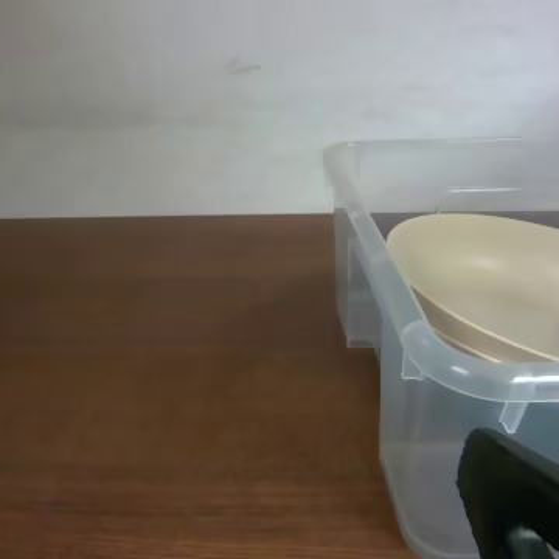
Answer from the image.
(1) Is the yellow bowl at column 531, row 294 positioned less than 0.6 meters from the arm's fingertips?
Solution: Yes
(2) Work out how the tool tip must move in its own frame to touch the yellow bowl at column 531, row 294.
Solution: Right: 0.234 meters, down: 0.105 meters and forward: 0.268 meters
